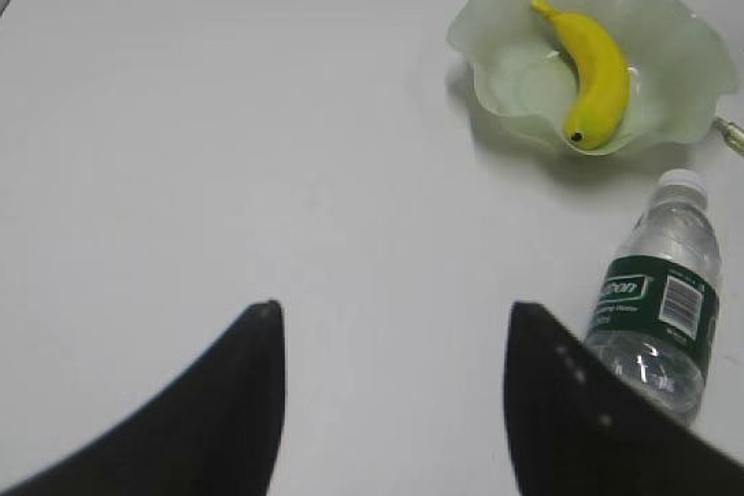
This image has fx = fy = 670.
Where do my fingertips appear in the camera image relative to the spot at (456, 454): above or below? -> above
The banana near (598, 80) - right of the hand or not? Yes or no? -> yes
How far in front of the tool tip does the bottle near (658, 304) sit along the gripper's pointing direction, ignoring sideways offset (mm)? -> 205 mm
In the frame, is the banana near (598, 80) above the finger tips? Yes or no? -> yes
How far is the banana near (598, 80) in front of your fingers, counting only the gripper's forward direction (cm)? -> 39.4 cm
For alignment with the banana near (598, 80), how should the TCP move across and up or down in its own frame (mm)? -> right 158 mm, down 42 mm
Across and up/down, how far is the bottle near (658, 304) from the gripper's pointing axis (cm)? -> right 14.1 cm, down 11.6 cm
